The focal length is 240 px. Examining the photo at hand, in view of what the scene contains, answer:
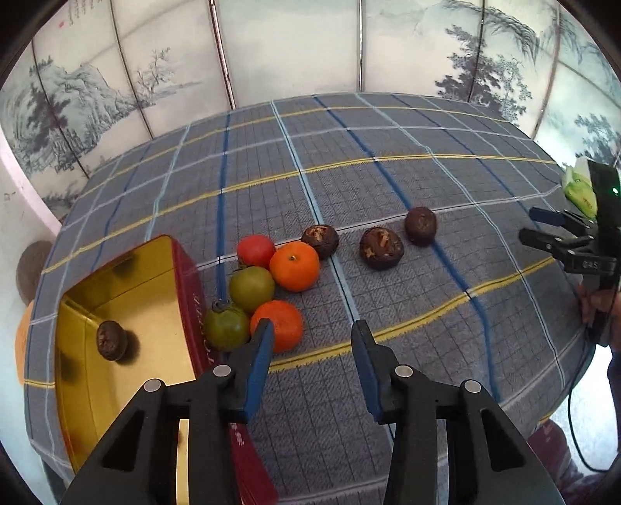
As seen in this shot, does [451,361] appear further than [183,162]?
No

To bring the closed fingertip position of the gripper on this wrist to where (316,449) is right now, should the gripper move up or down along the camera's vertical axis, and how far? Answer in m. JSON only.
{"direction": "down", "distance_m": 0.095}

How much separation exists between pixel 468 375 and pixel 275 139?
1.322 feet

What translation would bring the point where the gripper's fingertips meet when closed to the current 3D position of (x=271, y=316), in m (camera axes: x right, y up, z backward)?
(-0.027, -0.002, -0.028)

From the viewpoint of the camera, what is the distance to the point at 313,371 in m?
0.162

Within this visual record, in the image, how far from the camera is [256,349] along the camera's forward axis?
0.295 ft

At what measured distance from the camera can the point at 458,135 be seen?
1.197 feet

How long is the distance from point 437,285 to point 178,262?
0.724 ft

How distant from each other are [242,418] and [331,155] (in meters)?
0.327

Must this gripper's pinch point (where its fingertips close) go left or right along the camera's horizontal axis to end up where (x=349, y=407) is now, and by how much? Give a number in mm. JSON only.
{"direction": "right", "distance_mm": 27}

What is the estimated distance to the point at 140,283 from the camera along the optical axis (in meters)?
0.209

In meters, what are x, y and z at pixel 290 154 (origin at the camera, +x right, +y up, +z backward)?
(-0.031, 0.156, -0.320)

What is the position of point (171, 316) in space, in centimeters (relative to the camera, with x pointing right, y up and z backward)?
(-13.1, -5.0, -19.1)

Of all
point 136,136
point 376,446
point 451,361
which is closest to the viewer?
point 376,446

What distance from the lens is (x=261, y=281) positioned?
0.174 metres

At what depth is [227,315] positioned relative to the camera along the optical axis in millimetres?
159

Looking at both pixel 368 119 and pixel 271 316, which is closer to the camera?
pixel 271 316

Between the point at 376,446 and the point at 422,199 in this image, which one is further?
the point at 422,199

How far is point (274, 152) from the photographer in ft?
1.075

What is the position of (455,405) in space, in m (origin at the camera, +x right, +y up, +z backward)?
(0.048, -0.047, -0.058)

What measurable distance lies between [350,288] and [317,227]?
62 millimetres

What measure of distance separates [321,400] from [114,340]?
0.194 m

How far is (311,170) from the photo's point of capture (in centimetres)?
29.4

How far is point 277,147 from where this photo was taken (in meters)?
0.337

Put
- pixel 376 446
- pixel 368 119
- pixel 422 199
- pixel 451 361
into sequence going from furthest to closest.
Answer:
pixel 368 119
pixel 422 199
pixel 451 361
pixel 376 446

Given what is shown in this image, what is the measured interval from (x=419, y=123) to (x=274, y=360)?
0.482m

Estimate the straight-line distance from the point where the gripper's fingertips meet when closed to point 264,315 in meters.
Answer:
0.043
